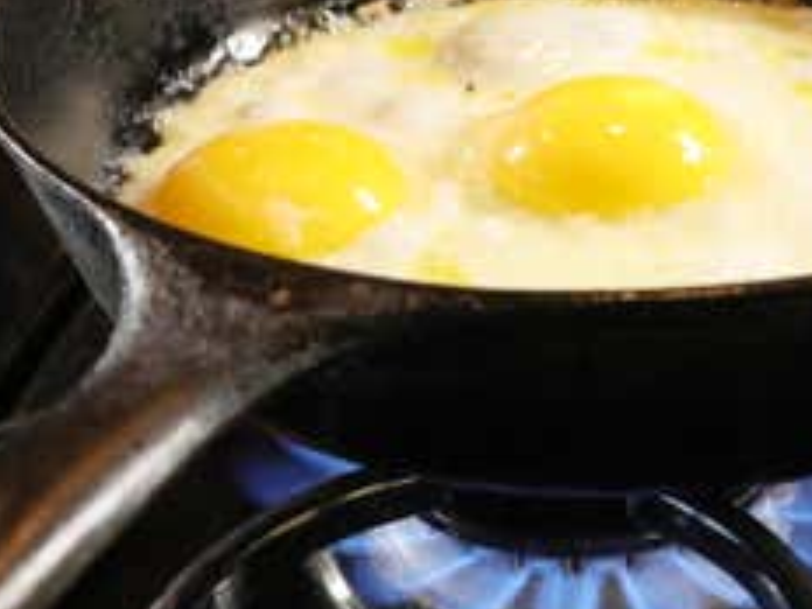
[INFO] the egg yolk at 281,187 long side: 4.9 centimeters
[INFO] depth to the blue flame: 54.9 centimeters
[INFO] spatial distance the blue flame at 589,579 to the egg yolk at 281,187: 9.6 centimeters
